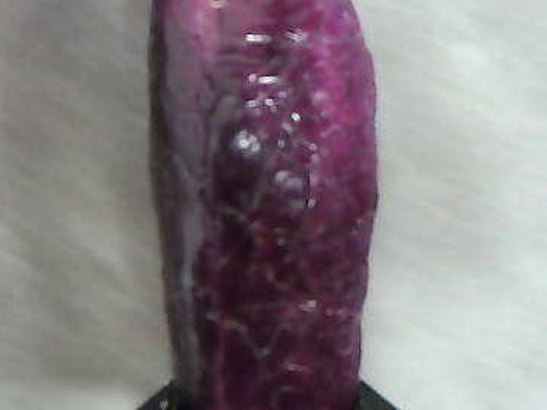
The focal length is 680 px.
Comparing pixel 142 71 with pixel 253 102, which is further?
pixel 142 71

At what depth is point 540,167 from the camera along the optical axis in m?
0.163

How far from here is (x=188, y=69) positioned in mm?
103

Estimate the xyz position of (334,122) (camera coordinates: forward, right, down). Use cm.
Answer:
(10.5, 0.9, -1.2)

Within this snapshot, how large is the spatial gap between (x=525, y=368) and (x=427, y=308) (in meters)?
0.029

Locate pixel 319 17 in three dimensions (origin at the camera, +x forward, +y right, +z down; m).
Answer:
(0.104, 0.007, -0.027)

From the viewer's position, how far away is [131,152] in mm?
148

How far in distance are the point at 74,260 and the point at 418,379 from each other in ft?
0.271

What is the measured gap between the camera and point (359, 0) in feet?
0.513

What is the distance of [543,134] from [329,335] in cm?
8.5

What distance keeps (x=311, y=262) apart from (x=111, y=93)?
0.067 m

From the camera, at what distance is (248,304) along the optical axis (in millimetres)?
105

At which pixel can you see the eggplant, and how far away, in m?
[262, 238], 0.104 m

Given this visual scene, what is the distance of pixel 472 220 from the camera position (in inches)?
6.28

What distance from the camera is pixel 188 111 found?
0.340ft

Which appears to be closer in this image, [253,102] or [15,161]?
[253,102]

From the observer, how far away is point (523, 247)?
162 millimetres

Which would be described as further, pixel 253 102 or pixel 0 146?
pixel 0 146
